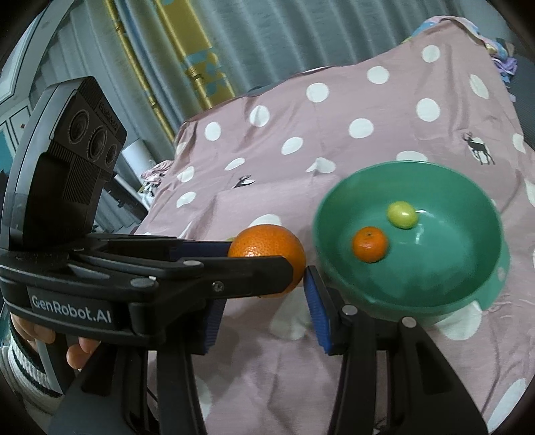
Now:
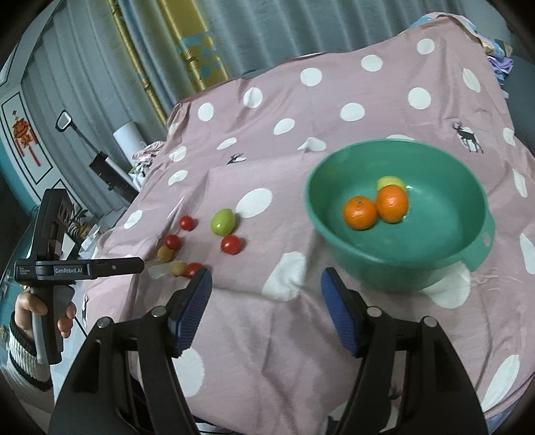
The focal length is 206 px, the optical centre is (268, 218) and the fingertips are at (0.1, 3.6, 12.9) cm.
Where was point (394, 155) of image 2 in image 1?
[406, 177]
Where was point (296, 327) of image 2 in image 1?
[302, 365]
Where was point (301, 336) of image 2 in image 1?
[308, 373]
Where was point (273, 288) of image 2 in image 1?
[279, 326]
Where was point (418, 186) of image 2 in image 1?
[430, 209]
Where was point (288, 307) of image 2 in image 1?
[295, 345]
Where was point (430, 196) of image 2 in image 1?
[443, 220]
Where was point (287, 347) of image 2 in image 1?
[293, 383]
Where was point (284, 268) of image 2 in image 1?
[291, 306]
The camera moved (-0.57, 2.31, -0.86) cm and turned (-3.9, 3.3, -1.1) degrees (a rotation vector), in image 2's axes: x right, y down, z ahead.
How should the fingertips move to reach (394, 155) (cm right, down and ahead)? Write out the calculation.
Same point in image 1: (406, 177)
Lens distortion: too large to triangulate
Depth by eye ≈ 23.9 cm
Right of the camera ≈ 17.6 cm
Down from the camera ≈ -8.9 cm
From the fingertips = (right, down, depth) − fingertips = (17.6, -8.9, 23.9) − (0.1, 3.6, 12.9) = (17.5, -12.5, 11.0) cm
Between the fingers? no
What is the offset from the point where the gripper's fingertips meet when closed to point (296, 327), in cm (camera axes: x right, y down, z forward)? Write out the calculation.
Same point in image 1: (302, 365)
Lens distortion: too large to triangulate
Depth by eye ≈ 16.9 cm
Right of the camera ≈ 2.6 cm
Down from the camera ≈ 10.1 cm
From the fingertips = (right, down, depth) − fingertips = (2.6, 10.1, 16.9) − (0.1, 3.6, 12.9) = (2.5, 6.5, 4.0) cm
Between the fingers? no
